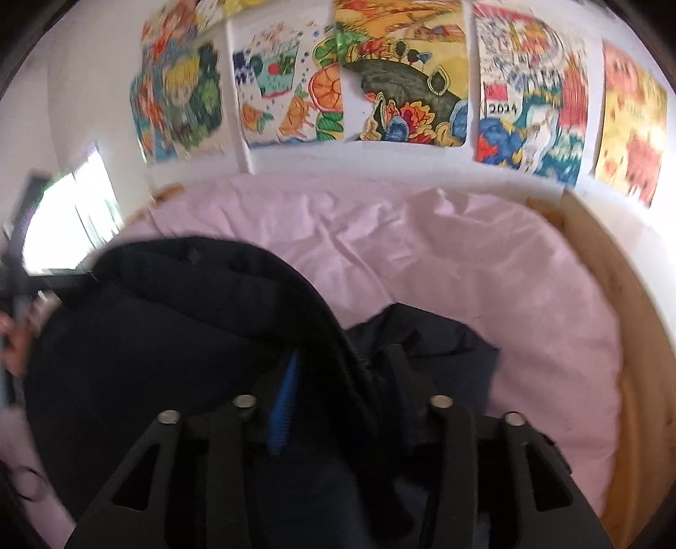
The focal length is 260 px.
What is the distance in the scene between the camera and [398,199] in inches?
17.47

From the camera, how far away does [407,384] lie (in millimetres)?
84

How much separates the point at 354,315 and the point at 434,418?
0.229m

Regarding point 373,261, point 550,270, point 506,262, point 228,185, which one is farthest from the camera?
point 228,185

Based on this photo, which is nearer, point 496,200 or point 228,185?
point 496,200

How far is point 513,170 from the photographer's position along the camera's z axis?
421 mm

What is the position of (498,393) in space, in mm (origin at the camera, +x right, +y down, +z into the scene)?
(140, 102, 189)

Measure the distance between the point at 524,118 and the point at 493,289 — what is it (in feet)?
1.269

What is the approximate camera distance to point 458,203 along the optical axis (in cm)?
39.6

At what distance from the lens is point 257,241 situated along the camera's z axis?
400mm

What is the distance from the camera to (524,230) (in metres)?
0.295

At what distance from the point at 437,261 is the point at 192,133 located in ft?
2.401

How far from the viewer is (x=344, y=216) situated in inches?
16.67

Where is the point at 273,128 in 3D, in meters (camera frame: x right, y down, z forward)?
(-0.162, -0.353, 0.510)

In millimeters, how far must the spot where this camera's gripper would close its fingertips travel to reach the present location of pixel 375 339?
80

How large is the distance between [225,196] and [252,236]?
0.140 meters

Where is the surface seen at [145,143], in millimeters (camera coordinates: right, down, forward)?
(-710, -494, 626)

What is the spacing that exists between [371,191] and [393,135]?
140 millimetres

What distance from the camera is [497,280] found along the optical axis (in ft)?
0.854

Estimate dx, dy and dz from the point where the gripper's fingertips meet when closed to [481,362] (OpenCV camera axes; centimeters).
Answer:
(11.1, 3.0, 5.5)

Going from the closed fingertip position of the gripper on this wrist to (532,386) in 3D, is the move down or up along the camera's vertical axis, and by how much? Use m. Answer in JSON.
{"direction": "down", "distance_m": 0.059}

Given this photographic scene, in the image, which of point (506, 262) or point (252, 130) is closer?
point (506, 262)

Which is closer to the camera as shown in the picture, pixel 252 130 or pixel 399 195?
pixel 399 195

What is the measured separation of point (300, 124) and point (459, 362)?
547 millimetres

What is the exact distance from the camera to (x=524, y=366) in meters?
0.190

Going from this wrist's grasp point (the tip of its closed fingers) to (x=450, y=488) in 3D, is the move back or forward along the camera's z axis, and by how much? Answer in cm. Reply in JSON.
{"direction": "back", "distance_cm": 8.7}

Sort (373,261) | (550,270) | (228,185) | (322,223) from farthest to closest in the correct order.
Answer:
(228,185)
(322,223)
(373,261)
(550,270)
